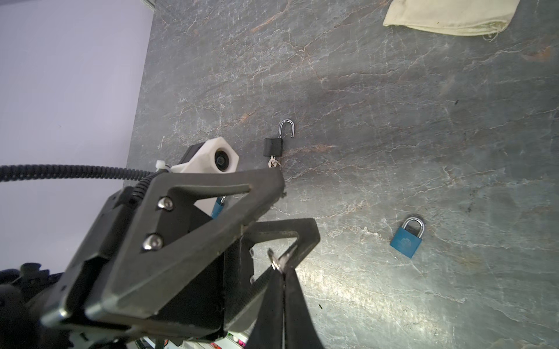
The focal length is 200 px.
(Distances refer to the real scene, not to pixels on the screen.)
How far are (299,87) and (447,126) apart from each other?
20.8 cm

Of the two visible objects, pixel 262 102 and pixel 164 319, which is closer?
pixel 164 319

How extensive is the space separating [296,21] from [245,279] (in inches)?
15.00

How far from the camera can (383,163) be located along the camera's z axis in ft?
0.84

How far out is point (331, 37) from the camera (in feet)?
1.02

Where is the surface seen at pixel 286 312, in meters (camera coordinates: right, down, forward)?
(0.001, 0.047, 0.068)

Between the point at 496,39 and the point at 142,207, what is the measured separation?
36.3cm

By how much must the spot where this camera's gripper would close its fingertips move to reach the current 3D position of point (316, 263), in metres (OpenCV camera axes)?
(0.049, 0.078, 0.187)

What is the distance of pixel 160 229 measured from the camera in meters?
0.09

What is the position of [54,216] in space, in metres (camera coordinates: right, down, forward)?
(-0.563, 0.112, 0.482)

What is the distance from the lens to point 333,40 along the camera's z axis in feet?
1.01

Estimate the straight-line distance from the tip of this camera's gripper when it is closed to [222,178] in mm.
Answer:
56

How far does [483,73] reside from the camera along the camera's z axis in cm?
21.9

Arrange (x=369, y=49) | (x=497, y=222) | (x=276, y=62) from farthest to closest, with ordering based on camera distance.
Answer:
(x=276, y=62) → (x=369, y=49) → (x=497, y=222)

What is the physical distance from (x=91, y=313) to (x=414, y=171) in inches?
11.33

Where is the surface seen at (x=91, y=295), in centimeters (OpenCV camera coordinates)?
(-7.5, 4.7, 7.7)

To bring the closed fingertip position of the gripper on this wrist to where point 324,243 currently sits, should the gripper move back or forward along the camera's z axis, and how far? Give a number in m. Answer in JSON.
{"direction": "forward", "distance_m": 0.185}

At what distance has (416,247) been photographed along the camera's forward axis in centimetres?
22.2

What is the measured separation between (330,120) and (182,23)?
496 millimetres

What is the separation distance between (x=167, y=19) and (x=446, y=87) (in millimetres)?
684

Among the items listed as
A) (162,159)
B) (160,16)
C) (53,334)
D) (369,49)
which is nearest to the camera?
(53,334)

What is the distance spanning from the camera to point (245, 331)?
0.198 ft

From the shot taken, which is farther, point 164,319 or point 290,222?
point 290,222

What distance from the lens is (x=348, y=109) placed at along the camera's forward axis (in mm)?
285

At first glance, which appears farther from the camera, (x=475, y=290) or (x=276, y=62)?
(x=276, y=62)

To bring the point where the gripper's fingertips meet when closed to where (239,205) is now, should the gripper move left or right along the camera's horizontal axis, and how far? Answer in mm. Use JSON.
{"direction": "left", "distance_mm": 19}

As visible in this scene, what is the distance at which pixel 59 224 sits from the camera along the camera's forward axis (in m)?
0.49
